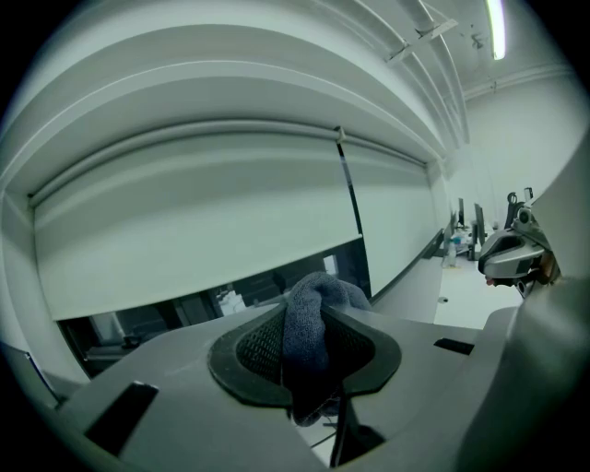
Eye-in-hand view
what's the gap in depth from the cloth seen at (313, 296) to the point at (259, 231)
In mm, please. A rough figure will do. 409 mm.
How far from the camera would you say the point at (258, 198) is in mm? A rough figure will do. 505 mm.
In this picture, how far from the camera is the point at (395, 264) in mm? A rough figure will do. 918 mm.
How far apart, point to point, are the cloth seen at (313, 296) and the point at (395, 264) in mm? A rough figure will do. 1106 mm.
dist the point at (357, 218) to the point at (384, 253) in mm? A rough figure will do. 354 mm.
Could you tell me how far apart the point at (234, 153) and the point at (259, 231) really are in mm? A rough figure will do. 322 mm.
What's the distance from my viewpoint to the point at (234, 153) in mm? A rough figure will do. 465 mm.
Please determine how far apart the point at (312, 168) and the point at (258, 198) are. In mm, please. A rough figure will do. 304 mm.
